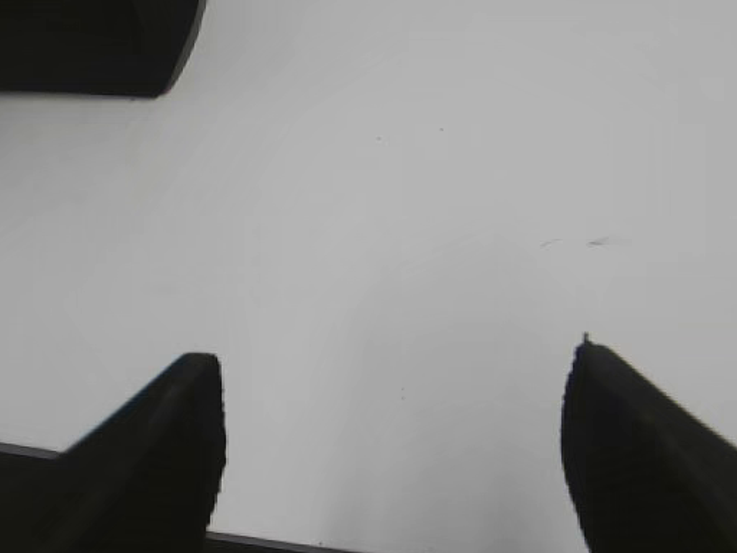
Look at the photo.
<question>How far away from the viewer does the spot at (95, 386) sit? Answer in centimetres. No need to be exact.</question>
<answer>34 centimetres</answer>
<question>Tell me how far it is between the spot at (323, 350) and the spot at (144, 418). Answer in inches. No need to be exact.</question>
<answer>10 inches</answer>
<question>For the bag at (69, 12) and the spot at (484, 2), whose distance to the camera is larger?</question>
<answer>The spot at (484, 2)</answer>
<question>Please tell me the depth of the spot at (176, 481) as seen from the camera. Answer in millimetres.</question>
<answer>99 millimetres</answer>
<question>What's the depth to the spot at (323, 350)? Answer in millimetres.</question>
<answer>353 millimetres</answer>
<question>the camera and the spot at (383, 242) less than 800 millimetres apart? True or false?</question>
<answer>True</answer>
